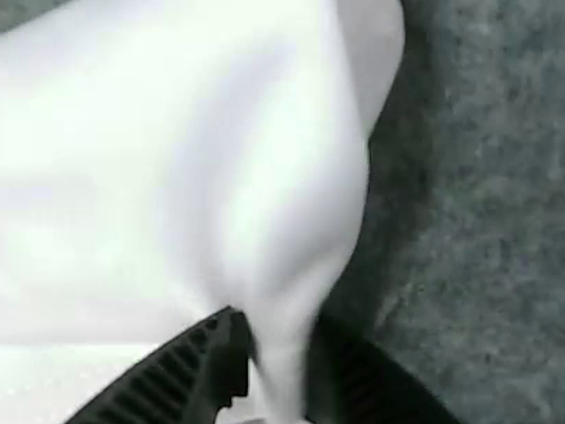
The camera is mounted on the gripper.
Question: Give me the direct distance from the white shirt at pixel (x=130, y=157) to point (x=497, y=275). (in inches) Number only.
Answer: 2.9

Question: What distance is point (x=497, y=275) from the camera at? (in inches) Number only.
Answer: 4.6

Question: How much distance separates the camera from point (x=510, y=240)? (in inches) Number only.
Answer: 4.6

